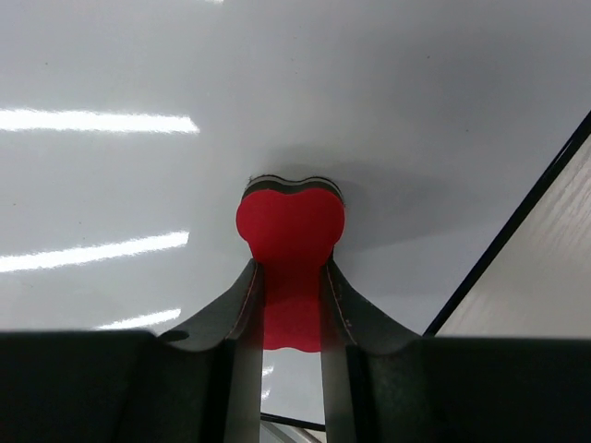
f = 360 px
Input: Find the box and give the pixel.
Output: box not visible
Input: Is there a red bone-shaped eraser in view?
Output: yes
Input: Roughly how much farther back than pixel (172, 371) is pixel (340, 169)? Report lengths in millimeters. Leave out the unit.
Output: 107
